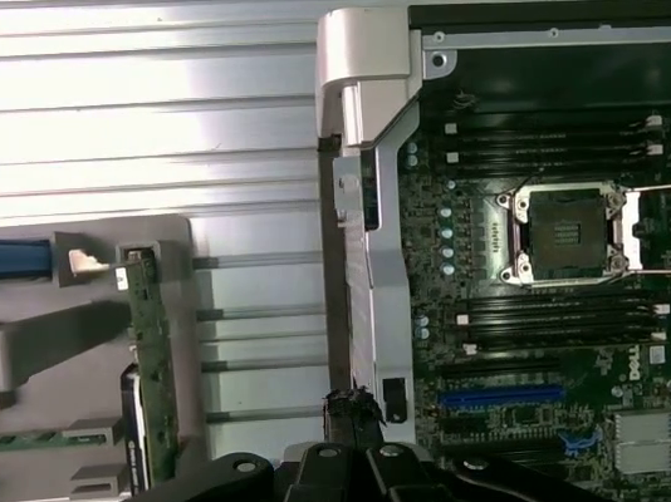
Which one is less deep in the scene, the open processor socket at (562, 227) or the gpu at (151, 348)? The gpu
